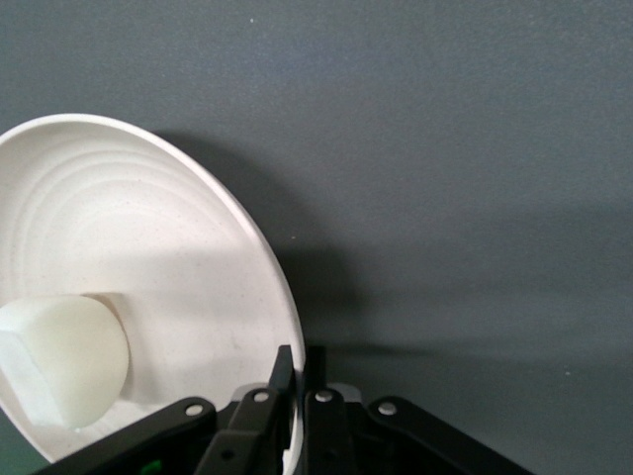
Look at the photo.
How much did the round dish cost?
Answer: The photo can't show what the dish cost.
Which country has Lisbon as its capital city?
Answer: Lisbon is the capital of Portugal.
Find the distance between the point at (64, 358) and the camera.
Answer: 16.1 cm
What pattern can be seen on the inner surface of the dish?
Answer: It has faint, curved concentric ridges.
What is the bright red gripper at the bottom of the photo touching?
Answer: The gripper is black, not red; it's at the dish's rim.
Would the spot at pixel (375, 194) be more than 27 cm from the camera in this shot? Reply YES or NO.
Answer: NO
